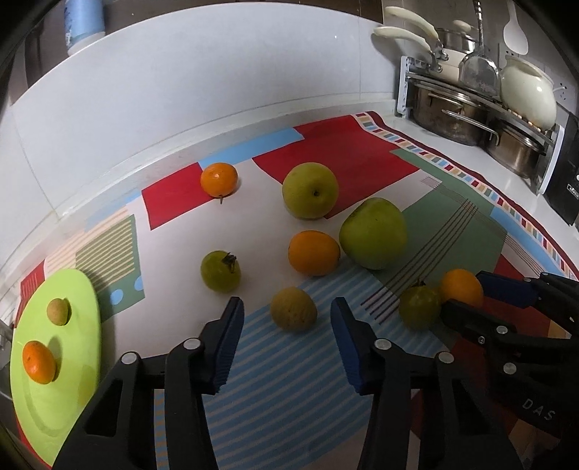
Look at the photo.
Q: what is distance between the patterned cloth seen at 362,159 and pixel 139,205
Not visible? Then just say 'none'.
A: Roughly 0.299 m.
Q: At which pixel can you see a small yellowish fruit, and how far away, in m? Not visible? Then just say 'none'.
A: 293,309, 0.121 m
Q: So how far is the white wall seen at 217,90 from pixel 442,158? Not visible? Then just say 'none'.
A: Roughly 0.363 m.
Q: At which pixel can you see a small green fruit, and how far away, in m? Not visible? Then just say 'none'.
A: 220,271, 0.142 m
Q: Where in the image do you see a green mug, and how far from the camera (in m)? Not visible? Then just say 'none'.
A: none
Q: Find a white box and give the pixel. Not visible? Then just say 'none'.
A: none
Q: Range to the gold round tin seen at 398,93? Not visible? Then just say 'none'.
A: none
